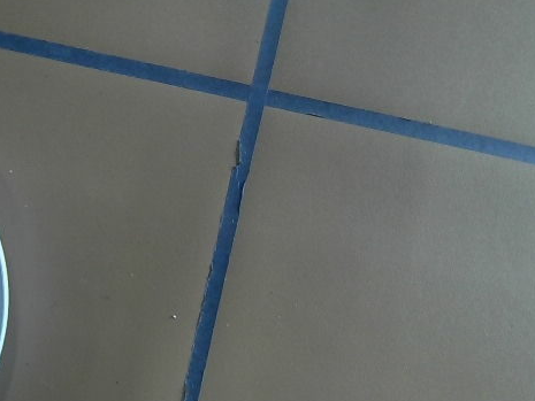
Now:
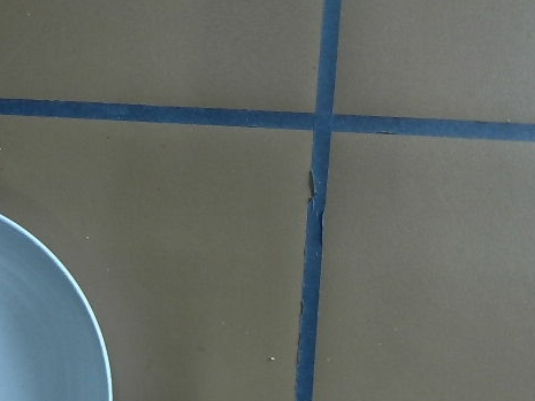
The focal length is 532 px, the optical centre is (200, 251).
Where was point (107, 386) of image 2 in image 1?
[3, 316]
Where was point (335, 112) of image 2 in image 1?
[270, 87]
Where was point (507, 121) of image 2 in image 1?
[430, 122]
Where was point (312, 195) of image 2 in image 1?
[236, 164]
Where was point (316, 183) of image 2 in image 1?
[242, 153]
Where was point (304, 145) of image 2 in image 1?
[236, 114]
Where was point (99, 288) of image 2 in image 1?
[15, 223]
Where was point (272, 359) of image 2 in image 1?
[174, 317]
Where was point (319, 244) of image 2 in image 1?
[236, 212]
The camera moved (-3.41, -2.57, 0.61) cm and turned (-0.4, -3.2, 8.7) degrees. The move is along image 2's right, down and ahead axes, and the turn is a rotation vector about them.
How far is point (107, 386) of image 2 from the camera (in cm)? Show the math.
In image 1: (3, 316)
Lens distortion: small
Without the rotation = (3, 316) rotated by (0.4, 3.2, -8.7) degrees = (48, 337)
Shift in x = 48 − 107 = -59 px
Pixels from centre = 48 − 200 = -152 px
Depth = (focal length × move right − pixels from centre × move ahead) / shift = (532 × (-3.41) − (-152) × 0.61) / (-59) = (-1814.12 − (-92.72)) / (-59) = -1721.4 / (-59) = 29.2 cm
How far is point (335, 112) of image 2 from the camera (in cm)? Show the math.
In image 1: (270, 87)
Lens distortion: small
Without the rotation = (270, 87) rotated by (0.4, 3.2, -8.7) degrees = (274, 71)
Shift in x = 274 − 335 = -61 px
Pixels from centre = 274 − 200 = 74 px
Depth = (focal length × move right − pixels from centre × move ahead) / shift = (532 × (-3.41) − 74 × 0.61) / (-61) = (-1814.12 − 45.14) / (-61) = -1859.26 / (-61) = 30.5 cm
